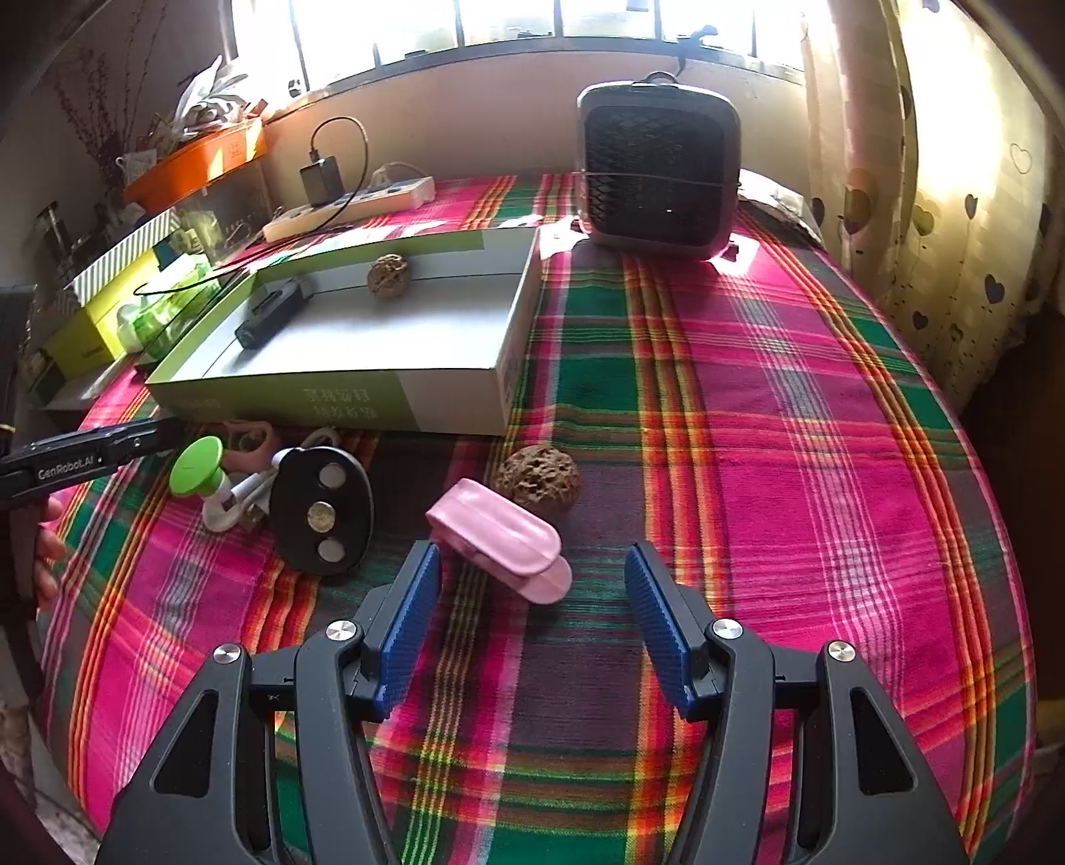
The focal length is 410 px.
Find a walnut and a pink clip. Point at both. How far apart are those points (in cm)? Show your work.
Walnut: at (538, 476), depth ≈ 13.3 cm
Pink clip: at (500, 539), depth ≈ 11.4 cm
Difference across the image ≈ 2.0 cm
Depth difference = 13.3 − 11.4 = 1.9 cm
Total distance = √(difference across the image² + depth difference²) = √(2.0² + 1.9²) = 2.8 cm
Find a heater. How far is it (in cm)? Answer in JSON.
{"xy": [659, 167], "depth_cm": 21.2}
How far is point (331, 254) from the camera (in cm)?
25.4
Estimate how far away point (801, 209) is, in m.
0.301
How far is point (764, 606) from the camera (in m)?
0.111
